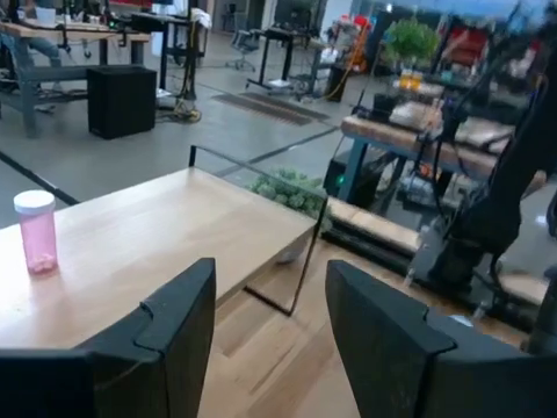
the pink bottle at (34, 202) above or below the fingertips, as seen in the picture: above
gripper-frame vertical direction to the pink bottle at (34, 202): down
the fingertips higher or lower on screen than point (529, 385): higher
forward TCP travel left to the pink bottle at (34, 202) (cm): 15.7
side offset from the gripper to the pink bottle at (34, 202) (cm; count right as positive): -16.1
